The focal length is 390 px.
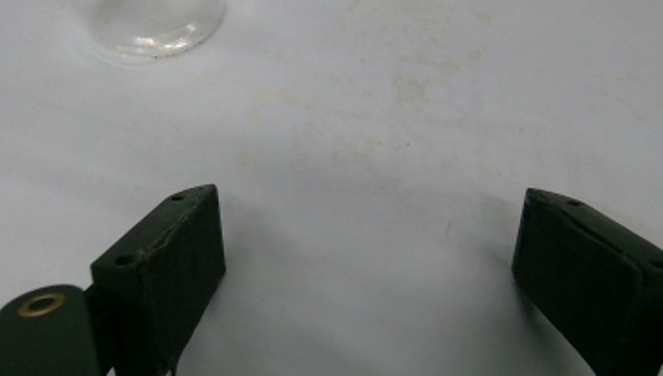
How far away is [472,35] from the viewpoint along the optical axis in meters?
0.149

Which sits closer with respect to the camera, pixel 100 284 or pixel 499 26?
pixel 100 284

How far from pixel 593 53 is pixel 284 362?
0.503ft

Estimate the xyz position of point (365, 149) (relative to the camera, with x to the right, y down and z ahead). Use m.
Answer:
(0.011, -0.012, 0.122)

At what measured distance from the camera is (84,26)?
145 millimetres

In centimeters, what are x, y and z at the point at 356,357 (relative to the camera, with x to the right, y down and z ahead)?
(0.6, 4.1, 9.3)

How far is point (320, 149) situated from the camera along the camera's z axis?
0.122 metres

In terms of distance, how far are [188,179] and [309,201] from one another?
0.118ft

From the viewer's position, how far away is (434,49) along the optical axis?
0.474 ft

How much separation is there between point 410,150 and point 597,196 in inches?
2.27

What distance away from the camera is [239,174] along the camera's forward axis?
0.117m

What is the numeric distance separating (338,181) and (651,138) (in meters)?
0.106

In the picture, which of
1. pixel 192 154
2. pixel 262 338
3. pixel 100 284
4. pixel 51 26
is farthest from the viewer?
pixel 51 26

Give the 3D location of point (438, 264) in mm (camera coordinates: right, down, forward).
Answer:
(29, 21, 105)

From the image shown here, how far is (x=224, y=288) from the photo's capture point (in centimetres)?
10.1

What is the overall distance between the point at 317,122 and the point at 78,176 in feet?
0.237

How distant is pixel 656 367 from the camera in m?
0.062

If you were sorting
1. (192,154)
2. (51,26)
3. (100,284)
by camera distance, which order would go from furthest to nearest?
(51,26) → (192,154) → (100,284)

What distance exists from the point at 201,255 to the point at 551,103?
123 mm

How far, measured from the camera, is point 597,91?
0.451 ft

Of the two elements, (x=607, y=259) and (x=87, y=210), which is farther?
(x=87, y=210)

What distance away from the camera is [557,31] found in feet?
0.496

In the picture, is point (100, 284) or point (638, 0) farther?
point (638, 0)
